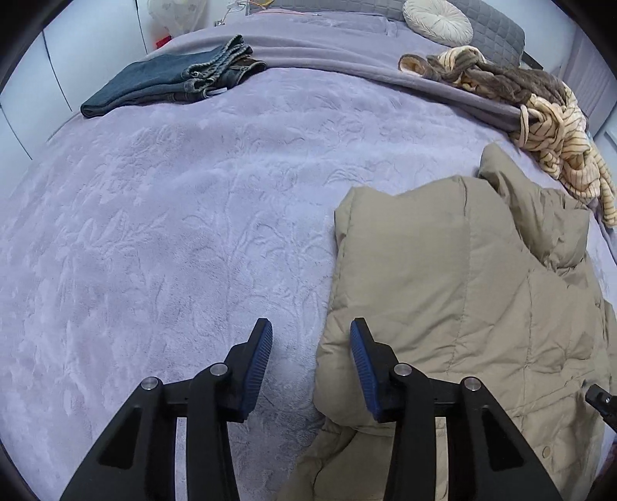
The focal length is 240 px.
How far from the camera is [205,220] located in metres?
0.181

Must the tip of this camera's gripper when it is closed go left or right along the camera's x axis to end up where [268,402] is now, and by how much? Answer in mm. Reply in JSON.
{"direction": "left", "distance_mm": 28}

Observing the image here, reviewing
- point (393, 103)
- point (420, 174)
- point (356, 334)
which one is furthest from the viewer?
point (393, 103)

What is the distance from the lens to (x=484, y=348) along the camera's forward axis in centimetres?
13.3

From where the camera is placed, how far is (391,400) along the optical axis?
0.226 feet

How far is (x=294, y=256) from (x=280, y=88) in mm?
297

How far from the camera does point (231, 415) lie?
62 mm

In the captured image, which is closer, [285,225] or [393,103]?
[285,225]

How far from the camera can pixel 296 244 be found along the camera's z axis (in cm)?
18.4

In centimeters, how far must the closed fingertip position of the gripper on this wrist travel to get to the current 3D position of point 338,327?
2.1

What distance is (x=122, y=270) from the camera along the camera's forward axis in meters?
0.160

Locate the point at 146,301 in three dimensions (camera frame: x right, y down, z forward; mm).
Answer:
(-127, 30, 153)

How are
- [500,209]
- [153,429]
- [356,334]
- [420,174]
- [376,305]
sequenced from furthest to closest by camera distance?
1. [420,174]
2. [500,209]
3. [376,305]
4. [356,334]
5. [153,429]

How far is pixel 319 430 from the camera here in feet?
0.436

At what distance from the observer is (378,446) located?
12.2 cm

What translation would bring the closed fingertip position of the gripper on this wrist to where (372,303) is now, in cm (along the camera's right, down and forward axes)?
(3.9, -1.0, 1.6)

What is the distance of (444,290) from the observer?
0.478ft

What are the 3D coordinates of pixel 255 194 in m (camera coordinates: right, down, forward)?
(-0.048, -0.060, 0.197)

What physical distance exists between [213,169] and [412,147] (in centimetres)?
23.5

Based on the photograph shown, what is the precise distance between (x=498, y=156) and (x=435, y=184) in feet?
0.385

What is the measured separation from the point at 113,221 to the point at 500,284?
1.170 feet

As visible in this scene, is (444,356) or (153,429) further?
(444,356)

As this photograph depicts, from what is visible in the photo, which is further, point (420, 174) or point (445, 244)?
point (420, 174)

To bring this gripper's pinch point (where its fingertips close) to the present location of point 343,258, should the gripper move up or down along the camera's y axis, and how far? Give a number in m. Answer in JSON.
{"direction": "up", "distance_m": 0.038}

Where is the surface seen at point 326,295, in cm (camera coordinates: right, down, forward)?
(1.1, 2.3, 17.2)

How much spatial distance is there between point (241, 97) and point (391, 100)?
239mm

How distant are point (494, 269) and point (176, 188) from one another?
0.289m
